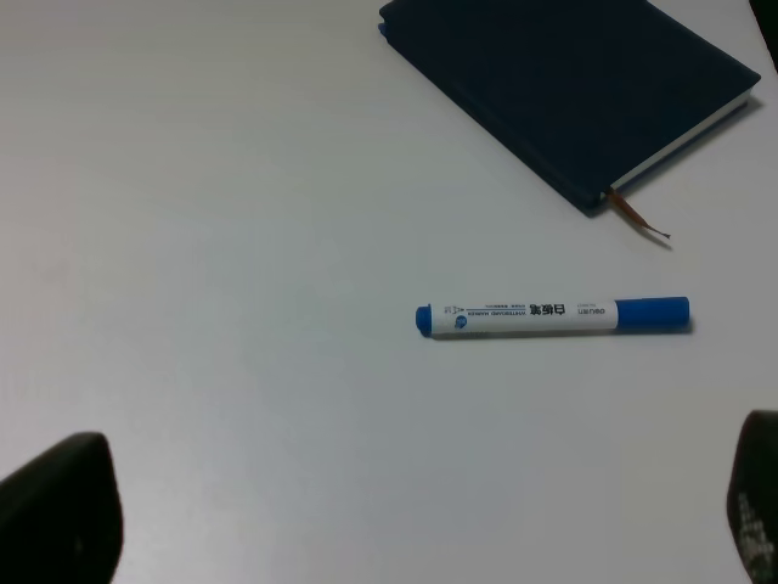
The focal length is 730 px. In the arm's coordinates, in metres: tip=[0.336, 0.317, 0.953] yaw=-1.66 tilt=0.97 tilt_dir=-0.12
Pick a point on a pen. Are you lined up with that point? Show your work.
Pen: pixel (647, 313)
Spot straight below the gripper: below the image
Offset right in the image ≈ 0.137 m
Offset up in the image ≈ 0.157 m
Image right, in the arm's axes = (cos(yaw), sin(yaw)) = (cos(-1.66), sin(-1.66)) = (-0.089, -0.996)
Image up, in the arm's axes = (-sin(yaw), cos(yaw)) = (0.996, -0.089)
Move = offset right * image right + offset up * image up = 0.137 * (-0.089, -0.996) + 0.157 * (0.996, -0.089) = (0.144, -0.150) m
New position = tip + move = (0.336, 0.317) + (0.144, -0.150) = (0.480, 0.167) m
Length of the move = sqrt(0.144^2 + (-0.150)^2) = 0.208 m
Lined up (within 0.02 m)? 0.208 >= 0.02, so no
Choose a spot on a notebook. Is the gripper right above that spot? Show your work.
Notebook: pixel (592, 90)
Spot straight below the gripper: below the image
Offset right in the image ≈ 0.133 m
Offset up in the image ≈ 0.320 m
Image right, in the arm's axes = (cos(yaw), sin(yaw)) = (cos(-1.66), sin(-1.66)) = (-0.089, -0.996)
Image up, in the arm's axes = (-sin(yaw), cos(yaw)) = (0.996, -0.089)
Move = offset right * image right + offset up * image up = 0.133 * (-0.089, -0.996) + 0.320 * (0.996, -0.089) = (0.307, -0.161) m
New position = tip + move = (0.336, 0.317) + (0.307, -0.161) = (0.643, 0.156) m
Length of the move = sqrt(0.307^2 + (-0.161)^2) = 0.347 m
Lined up (within 0.02 m)? 0.347 >= 0.02, so no
